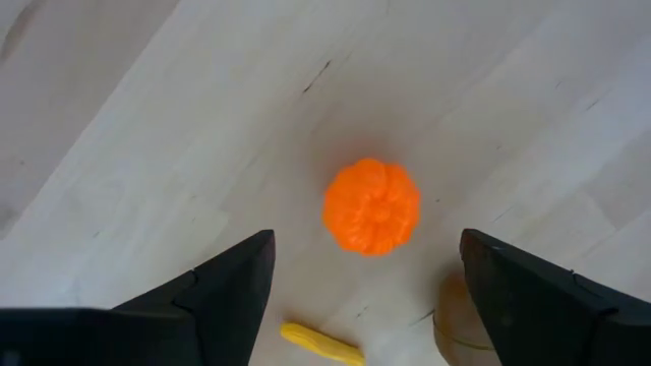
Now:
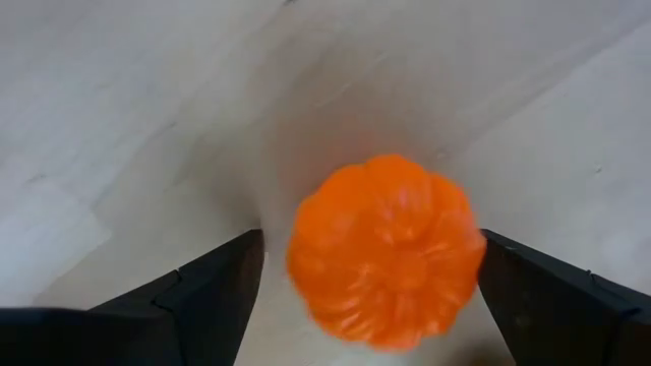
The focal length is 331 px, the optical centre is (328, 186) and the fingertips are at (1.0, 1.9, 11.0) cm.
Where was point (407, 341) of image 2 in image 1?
[385, 249]
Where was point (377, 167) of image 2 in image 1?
[360, 166]
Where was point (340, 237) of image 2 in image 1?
[347, 204]
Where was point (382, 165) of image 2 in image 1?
[364, 165]
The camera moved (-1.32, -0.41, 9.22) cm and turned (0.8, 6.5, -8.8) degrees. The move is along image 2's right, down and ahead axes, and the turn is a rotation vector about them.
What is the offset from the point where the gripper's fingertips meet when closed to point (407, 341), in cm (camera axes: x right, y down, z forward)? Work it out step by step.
In image 1: (385, 249)
Lens distortion: small
Without the rotation = (385, 249) rotated by (-0.8, -6.5, 8.8) degrees = (337, 258)
Disparity in y = 258 - 341 = -83 px
Pixels from centre = 258 - 186 = 72 px
Depth = (focal length × move down - pixels from centre × move ahead) / disparity = (331 × (-0.41) - 72 × 9.22) / (-83) = (-135.71 - 663.84) / (-83) = -799.55 / (-83) = 9.6 cm
Right of the camera = (x - centre x) × depth / focal length = (407 - 328) × 9.6 / 331 = 2.3 cm
Down from the camera = (y - centre y) × depth / focal length = (341 - 186) × 9.6 / 331 = 4.5 cm
Offset = (right, down, depth) - fingertips = (2.3, 4.5, 9.6) - (1.0, 1.9, 11.0) = (1.3, 2.6, -1.4) cm
Between the fingers? no
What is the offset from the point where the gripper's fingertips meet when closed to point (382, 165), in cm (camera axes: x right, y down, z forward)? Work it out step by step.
In image 1: (364, 165)
Lens distortion: small
Without the rotation = (364, 165) rotated by (-0.8, -6.5, 8.8) degrees = (329, 173)
Disparity in x = 329 - 382 = -53 px
Pixels from centre = 329 - 328 = 1 px
Depth = (focal length × move right - pixels from centre × move ahead) / disparity = (331 × (-1.32) - 1 × 9.22) / (-53) = (-436.92 - 9.22) / (-53) = -446.14 / (-53) = 8.4 cm
Right of the camera = (x - centre x) × depth / focal length = (382 - 328) × 8.4 / 331 = 1.4 cm
Down from the camera = (y - centre y) × depth / focal length = (165 - 186) × 8.4 / 331 = -0.5 cm
Offset = (right, down, depth) - fingertips = (1.4, -0.5, 8.4) - (1.0, 1.9, 11.0) = (0.4, -2.4, -2.6) cm
Between the fingers? no
